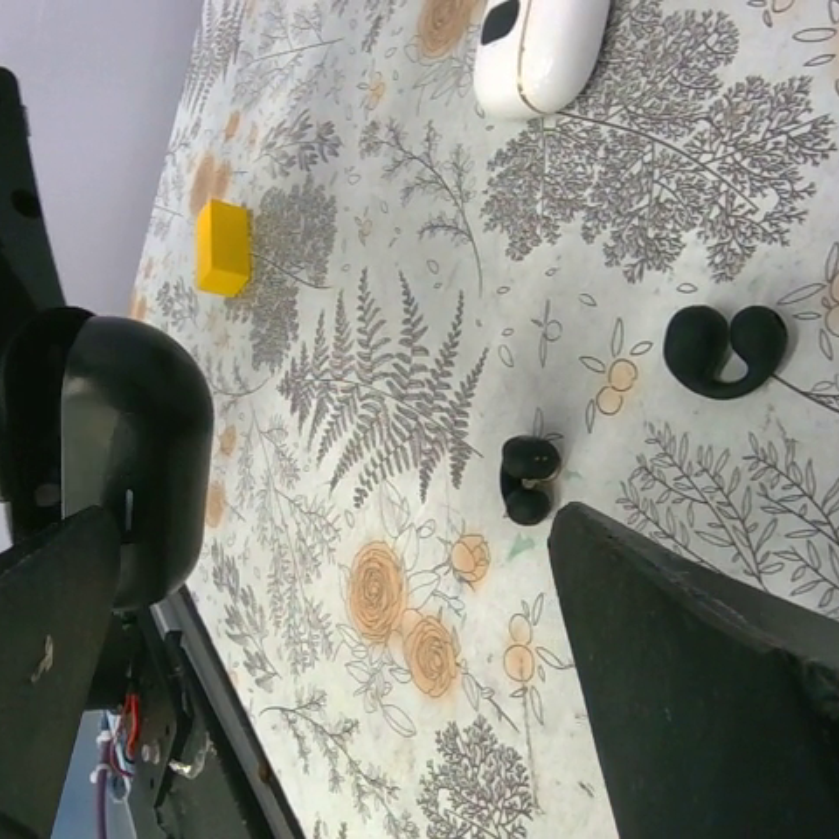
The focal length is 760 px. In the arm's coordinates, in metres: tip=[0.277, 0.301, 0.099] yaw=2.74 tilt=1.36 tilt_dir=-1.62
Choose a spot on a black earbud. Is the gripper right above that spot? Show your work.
Black earbud: pixel (698, 336)
Going straight down, the gripper lands at: (648, 550)
Gap right in the picture ~ 0.030 m
Gap up in the picture ~ 0.047 m
Picture right, in the arm's axes = (cos(yaw), sin(yaw)) = (cos(2.74), sin(2.74)) = (-0.920, 0.391)
Picture up, in the arm's axes = (-sin(yaw), cos(yaw)) = (-0.391, -0.920)
Move = gap right * picture right + gap up * picture up = 0.030 * (-0.920, 0.391) + 0.047 * (-0.391, -0.920) = (-0.046, -0.032) m
Target = tip + move = (0.277, 0.301) + (-0.046, -0.032) = (0.231, 0.269) m
Length of the move = sqrt((-0.046)**2 + (-0.032)**2) = 0.056 m
Lined up (within 0.02 m)? 0.056 >= 0.02, so no
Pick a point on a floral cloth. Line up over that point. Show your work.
Floral cloth: pixel (801, 161)
Going straight down, the gripper lands at: (648, 550)
Gap right in the picture ~ 0.055 m
Gap up in the picture ~ 0.084 m
Picture right, in the arm's axes = (cos(yaw), sin(yaw)) = (cos(2.74), sin(2.74)) = (-0.920, 0.391)
Picture up, in the arm's axes = (-sin(yaw), cos(yaw)) = (-0.391, -0.920)
Move = gap right * picture right + gap up * picture up = 0.055 * (-0.920, 0.391) + 0.084 * (-0.391, -0.920) = (-0.083, -0.056) m
Target = tip + move = (0.277, 0.301) + (-0.083, -0.056) = (0.194, 0.245) m
Length of the move = sqrt((-0.083)**2 + (-0.056)**2) = 0.100 m
Lined up before moving (within 0.02 m)? 0.100 >= 0.02, so no
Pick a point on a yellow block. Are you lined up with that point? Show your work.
Yellow block: pixel (224, 261)
Going straight down, the gripper lands at: (648, 550)
Gap right in the picture ~ -0.244 m
Gap up in the picture ~ 0.194 m
Picture right, in the arm's axes = (cos(yaw), sin(yaw)) = (cos(2.74), sin(2.74)) = (-0.920, 0.391)
Picture up, in the arm's axes = (-sin(yaw), cos(yaw)) = (-0.391, -0.920)
Move = gap right * picture right + gap up * picture up = -0.244 * (-0.920, 0.391) + 0.194 * (-0.391, -0.920) = (0.149, -0.274) m
Target = tip + move = (0.277, 0.301) + (0.149, -0.274) = (0.426, 0.027) m
Length of the move = sqrt(0.149**2 + (-0.274)**2) = 0.312 m
Lined up (within 0.02 m)? 0.312 >= 0.02, so no
